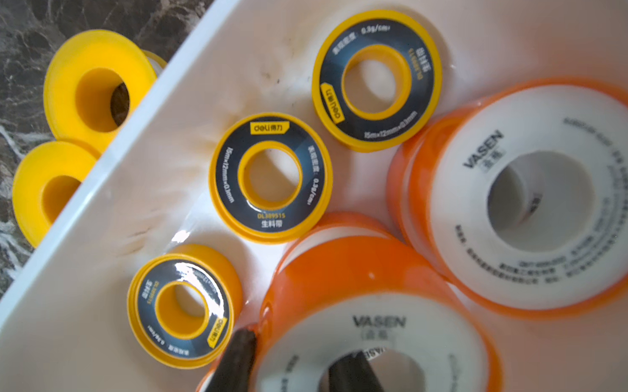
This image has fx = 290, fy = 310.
Of the surface at (249, 40) and the surface at (496, 73), which sits deeper in the scene? The surface at (496, 73) is further away.
I need to know which of the surface at (149, 28) and the surface at (123, 182) is farther from the camera. Farther: the surface at (149, 28)
how far between the surface at (119, 93) and the surface at (123, 182) approx 7.9 cm
Tell me the distance from the viewpoint to the surface at (582, 268). I'd say 9.9 cm.
